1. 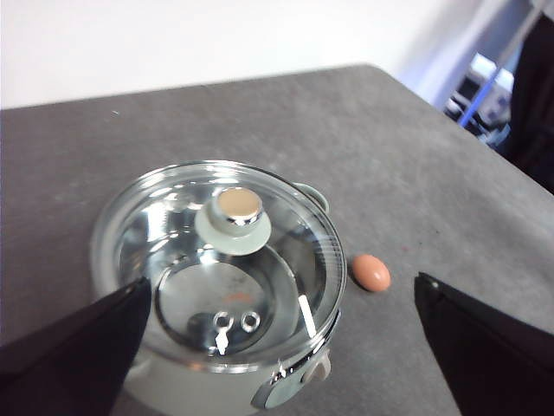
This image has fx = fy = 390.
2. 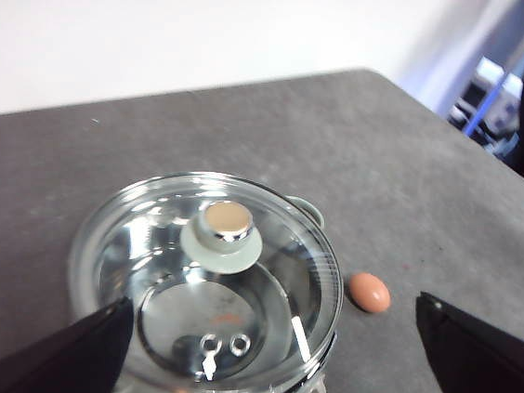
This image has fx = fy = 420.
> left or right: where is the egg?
right
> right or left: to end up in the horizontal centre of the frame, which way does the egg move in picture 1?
left
